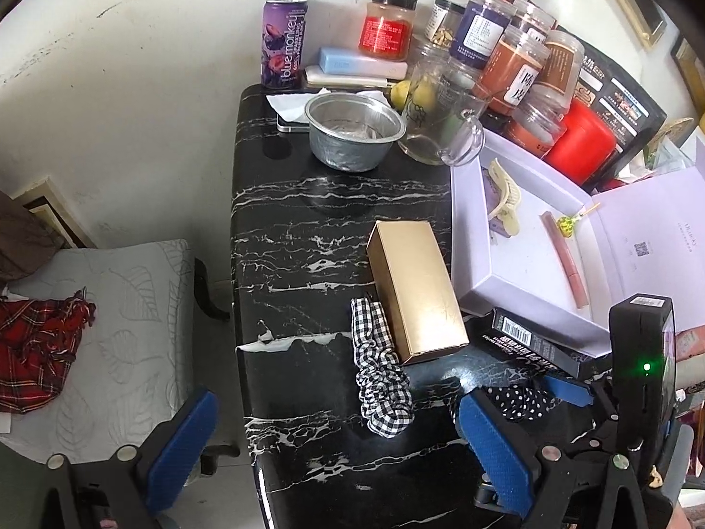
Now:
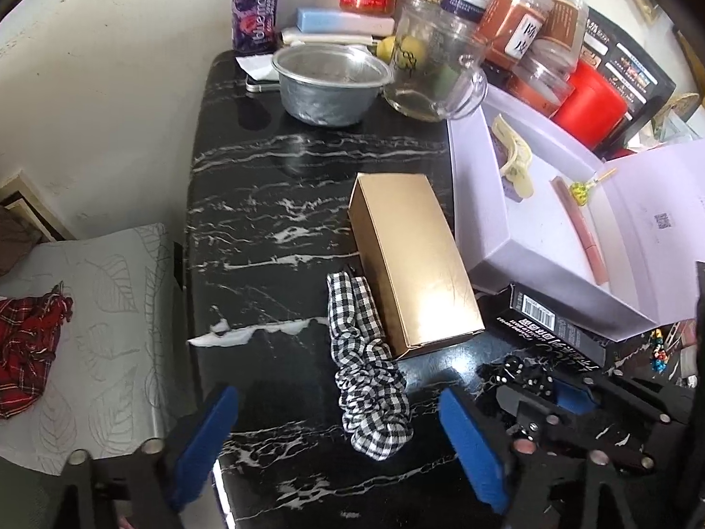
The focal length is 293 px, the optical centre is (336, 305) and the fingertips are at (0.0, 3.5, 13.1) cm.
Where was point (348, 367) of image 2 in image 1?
[367, 368]
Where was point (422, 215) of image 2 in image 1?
[424, 254]
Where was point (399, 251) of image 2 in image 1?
[406, 283]
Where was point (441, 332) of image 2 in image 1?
[436, 344]
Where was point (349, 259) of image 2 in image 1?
[367, 287]
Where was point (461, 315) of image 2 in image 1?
[451, 332]
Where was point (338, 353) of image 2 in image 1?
[360, 358]
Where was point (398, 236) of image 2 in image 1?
[406, 271]
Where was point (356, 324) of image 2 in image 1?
[373, 337]
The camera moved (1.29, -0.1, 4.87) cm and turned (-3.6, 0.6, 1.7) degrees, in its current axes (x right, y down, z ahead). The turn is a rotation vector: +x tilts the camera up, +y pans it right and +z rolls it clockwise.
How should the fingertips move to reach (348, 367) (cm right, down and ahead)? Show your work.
Match in image 1: (367, 368)
Lens distortion: small
Without the rotation = (367, 368) rotated by (3.6, -0.6, -1.7) degrees = (365, 348)
Disparity in y = 348 − 367 = -19 px
Pixels from centre = 348 − 305 = 43 px
Depth = (focal length × move down − pixels from centre × move ahead) / disparity = (293 × (-0.1) − 43 × 4.87) / (-19) = (-29.3 − 209.41) / (-19) = -238.71 / (-19) = 12.6 cm
Right of the camera = (x − centre x) × depth / focal length = (348 − 336) × 12.6 / 293 = 0.5 cm
Down from the camera = (y − centre y) × depth / focal length = (367 − 305) × 12.6 / 293 = 2.7 cm
From the fingertips = (right, down, depth) − fingertips = (0.5, 2.7, 12.6) − (0.0, 3.5, 13.1) = (0.5, -0.8, -0.5) cm
Between the fingers? yes
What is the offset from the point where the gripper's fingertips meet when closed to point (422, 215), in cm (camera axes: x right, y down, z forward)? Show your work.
Match in image 1: (424, 254)
Lens distortion: too large to triangulate
Depth by eye ≈ 14.9 cm
Right of the camera ≈ 4.7 cm
Down from the camera ≈ -4.9 cm
From the fingertips = (right, down, depth) − fingertips = (4.7, -4.9, 14.9) − (0.0, 3.5, 13.1) = (4.7, -8.4, 1.8) cm
Between the fingers? no
